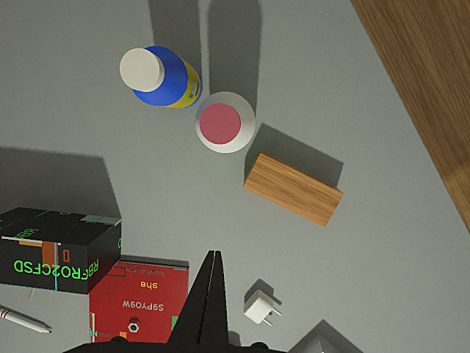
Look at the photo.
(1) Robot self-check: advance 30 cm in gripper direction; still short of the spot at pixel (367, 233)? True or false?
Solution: false
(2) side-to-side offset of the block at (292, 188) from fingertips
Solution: From here, 7.1 cm right.
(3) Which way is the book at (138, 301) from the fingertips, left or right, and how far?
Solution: About 11.8 cm left.
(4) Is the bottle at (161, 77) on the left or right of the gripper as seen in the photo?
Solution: Should be left.
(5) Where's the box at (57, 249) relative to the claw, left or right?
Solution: I'd say left.
